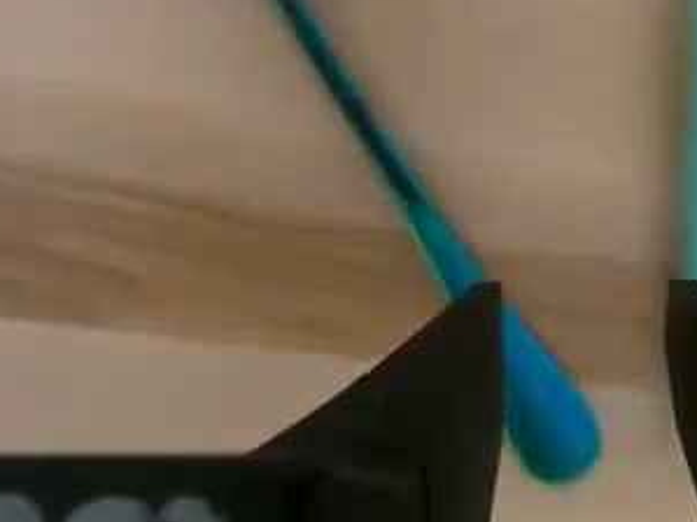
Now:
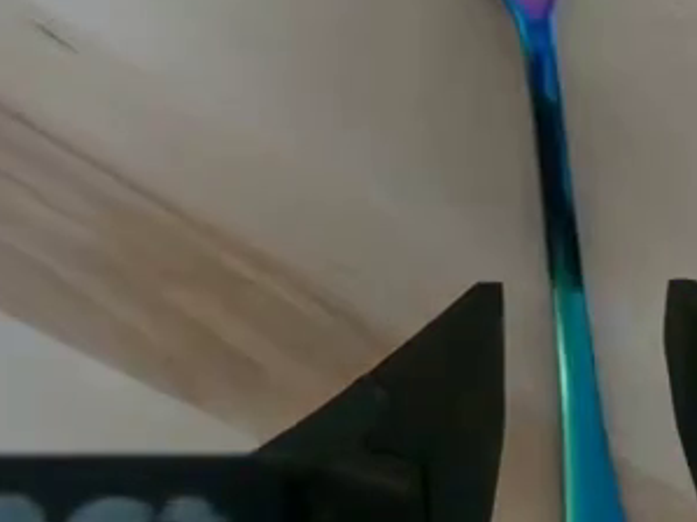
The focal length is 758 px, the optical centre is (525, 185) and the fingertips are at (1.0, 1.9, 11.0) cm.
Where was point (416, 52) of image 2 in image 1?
out of view
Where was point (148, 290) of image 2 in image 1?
[14, 243]
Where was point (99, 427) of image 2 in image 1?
[24, 374]
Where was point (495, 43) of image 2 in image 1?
out of view
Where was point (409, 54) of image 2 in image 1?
out of view
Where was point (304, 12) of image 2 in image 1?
out of view
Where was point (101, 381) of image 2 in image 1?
[12, 333]
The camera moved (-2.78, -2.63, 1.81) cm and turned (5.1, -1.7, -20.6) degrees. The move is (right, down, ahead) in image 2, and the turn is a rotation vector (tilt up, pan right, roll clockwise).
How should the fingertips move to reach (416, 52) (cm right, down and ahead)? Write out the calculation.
Match in image 1: out of view, so can't triangulate
Depth: about 11.0 cm
Right of the camera = (x - centre x) * depth / focal length = (416 - 525) * 11.0 / 758 = -1.6 cm
Down from the camera = (y - centre y) * depth / focal length = (52 - 185) * 11.0 / 758 = -1.9 cm
From the fingertips = (right, down, depth) - fingertips = (-1.6, -1.9, 11.0) - (1.0, 1.9, 11.0) = (-2.6, -3.8, 0.0) cm
Is that point where the fingertips would close? no
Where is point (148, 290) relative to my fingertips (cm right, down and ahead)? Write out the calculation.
Match in image 1: (14, 243)
Lens distortion: small
Corrected for the turn = (14, 243) rotated by (-5.1, 1.7, 20.6) degrees = (46, 131)
Parallax in y = 131 - 290 = -159 px
Pixels from centre = 131 - 185 = -54 px
Depth = (focal length * move down - pixels from centre * move ahead) / parallax = (758 * (-2.63) - (-54) * 1.81) / (-159) = (-1993.54 - (-97.74)) / (-159) = -1895.8 / (-159) = 11.9 cm
Right of the camera = (x - centre x) * depth / focal length = (148 - 525) * 11.9 / 758 = -5.9 cm
Down from the camera = (y - centre y) * depth / focal length = (290 - 185) * 11.9 / 758 = 1.6 cm
From the fingertips = (right, down, depth) - fingertips = (-5.9, 1.6, 11.9) - (1.0, 1.9, 11.0) = (-6.9, -0.3, 0.9) cm
Is that point where the fingertips would close? no
